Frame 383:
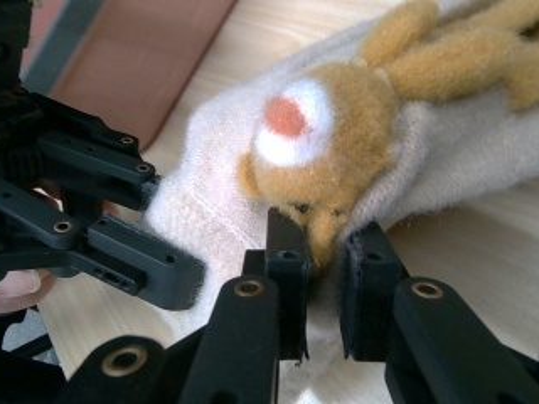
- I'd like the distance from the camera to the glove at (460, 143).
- 92 mm
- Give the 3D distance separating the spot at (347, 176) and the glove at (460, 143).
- 32 mm
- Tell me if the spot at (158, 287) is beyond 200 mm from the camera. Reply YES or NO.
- NO
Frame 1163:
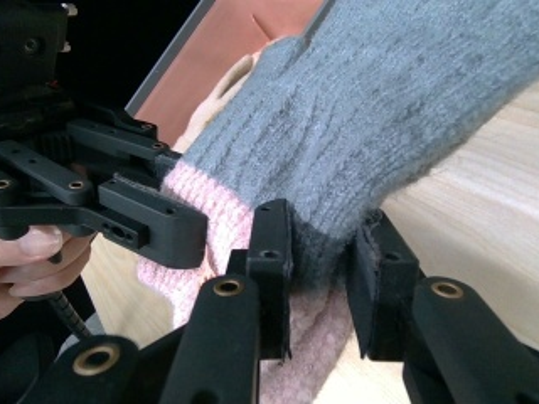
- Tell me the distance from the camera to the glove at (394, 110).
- 89 mm
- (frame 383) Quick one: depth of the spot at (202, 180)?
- 121 mm
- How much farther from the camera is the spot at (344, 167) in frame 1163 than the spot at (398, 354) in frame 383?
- 24 mm
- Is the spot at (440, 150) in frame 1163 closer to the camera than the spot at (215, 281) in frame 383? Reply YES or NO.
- YES
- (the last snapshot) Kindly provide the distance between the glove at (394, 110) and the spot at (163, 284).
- 102 mm
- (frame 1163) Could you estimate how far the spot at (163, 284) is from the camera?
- 139 mm
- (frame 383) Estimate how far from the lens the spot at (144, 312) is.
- 220 mm
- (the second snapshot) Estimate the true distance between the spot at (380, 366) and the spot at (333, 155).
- 175 mm
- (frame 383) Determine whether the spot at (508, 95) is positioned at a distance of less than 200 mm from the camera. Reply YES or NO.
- YES
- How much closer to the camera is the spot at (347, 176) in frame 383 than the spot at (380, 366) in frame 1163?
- 133 mm
